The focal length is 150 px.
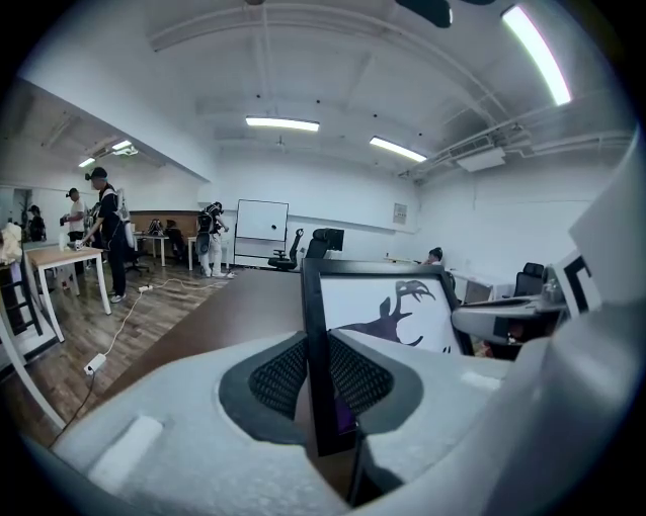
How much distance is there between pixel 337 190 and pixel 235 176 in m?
2.609

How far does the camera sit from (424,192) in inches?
155.99

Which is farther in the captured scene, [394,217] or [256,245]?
[394,217]

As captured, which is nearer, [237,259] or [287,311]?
[287,311]

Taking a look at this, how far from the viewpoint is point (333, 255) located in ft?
10.193

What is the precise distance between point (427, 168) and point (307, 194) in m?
3.265

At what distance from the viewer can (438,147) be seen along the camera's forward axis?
8.416 ft

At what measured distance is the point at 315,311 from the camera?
0.118 meters

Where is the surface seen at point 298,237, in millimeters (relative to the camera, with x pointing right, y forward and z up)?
(-523, 3169, 438)

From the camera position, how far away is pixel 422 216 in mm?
4063

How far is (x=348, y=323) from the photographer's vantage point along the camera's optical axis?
0.123m

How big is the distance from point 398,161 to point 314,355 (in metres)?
4.746

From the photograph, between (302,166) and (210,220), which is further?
(302,166)

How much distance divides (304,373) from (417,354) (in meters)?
0.078

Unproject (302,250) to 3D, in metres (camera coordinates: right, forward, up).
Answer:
(-0.477, 3.473, 0.175)

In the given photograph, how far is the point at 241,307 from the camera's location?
1.682 feet

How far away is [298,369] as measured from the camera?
0.088 m

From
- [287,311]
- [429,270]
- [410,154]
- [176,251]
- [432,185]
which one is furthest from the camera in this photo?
[432,185]

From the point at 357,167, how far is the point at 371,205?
1113 millimetres

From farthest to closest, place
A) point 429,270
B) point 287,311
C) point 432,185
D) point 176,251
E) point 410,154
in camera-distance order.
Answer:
1. point 432,185
2. point 176,251
3. point 410,154
4. point 287,311
5. point 429,270

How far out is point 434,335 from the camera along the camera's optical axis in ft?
0.439

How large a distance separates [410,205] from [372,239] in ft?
5.533

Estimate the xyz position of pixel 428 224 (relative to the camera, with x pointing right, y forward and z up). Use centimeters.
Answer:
(301.9, 382.2, 95.8)
